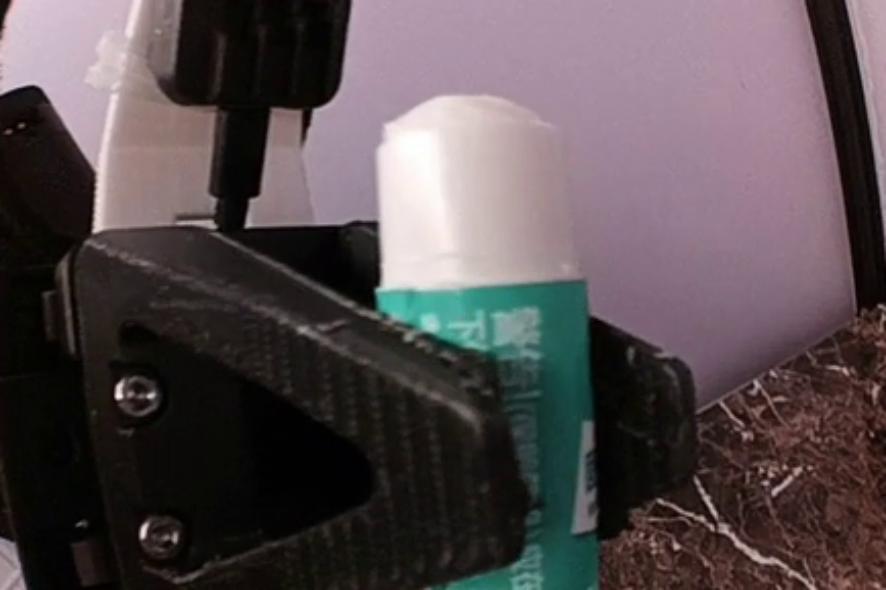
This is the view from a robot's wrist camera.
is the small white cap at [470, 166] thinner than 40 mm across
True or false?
True.

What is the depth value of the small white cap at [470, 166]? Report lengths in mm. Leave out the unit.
69

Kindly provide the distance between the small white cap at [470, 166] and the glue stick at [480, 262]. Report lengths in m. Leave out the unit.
0.010

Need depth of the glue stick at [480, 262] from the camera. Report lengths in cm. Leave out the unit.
6.9

